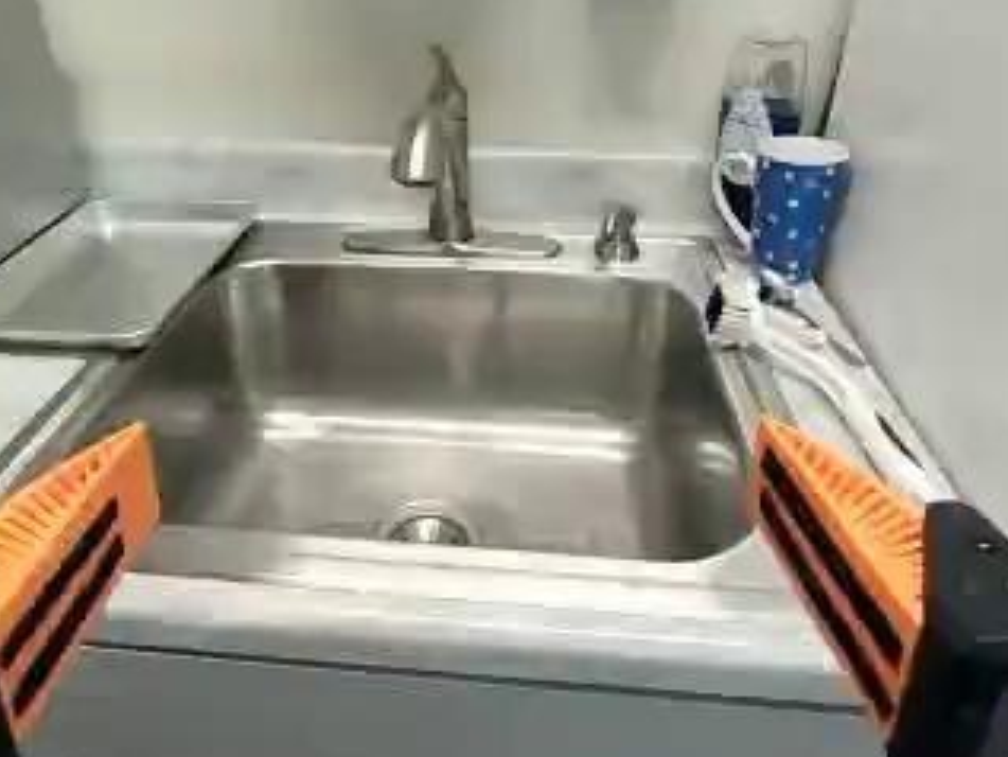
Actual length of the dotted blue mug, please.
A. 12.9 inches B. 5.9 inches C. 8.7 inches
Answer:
B. 5.9 inches
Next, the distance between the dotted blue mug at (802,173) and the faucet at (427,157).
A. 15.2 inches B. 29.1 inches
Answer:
A. 15.2 inches
